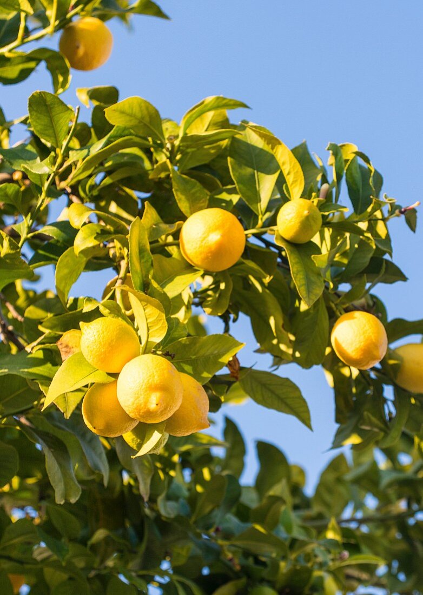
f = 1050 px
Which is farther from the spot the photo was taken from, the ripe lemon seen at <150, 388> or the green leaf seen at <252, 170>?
The green leaf
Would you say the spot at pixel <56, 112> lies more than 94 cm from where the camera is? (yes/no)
Yes
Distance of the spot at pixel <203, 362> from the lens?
103.5 cm
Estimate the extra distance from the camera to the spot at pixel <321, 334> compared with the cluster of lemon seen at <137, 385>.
30.8 cm
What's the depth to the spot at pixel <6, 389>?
120.9 cm
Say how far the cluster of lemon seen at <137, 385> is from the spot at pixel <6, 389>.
32.0 cm
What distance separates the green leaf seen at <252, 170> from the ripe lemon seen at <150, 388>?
38.6 cm
